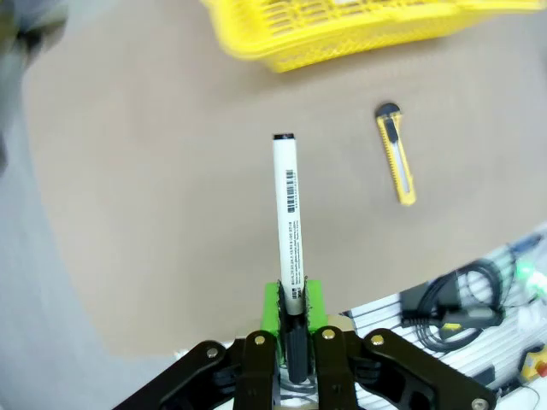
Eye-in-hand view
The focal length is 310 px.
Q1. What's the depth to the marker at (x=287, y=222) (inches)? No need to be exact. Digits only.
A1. 5

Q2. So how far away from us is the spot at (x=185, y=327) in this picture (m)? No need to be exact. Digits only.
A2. 0.47

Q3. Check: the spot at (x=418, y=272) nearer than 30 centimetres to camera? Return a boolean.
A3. false

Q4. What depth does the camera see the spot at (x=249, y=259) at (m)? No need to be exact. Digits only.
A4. 0.45

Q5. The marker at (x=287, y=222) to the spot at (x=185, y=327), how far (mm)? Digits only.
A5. 423

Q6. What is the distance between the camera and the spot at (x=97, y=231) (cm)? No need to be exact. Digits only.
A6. 46

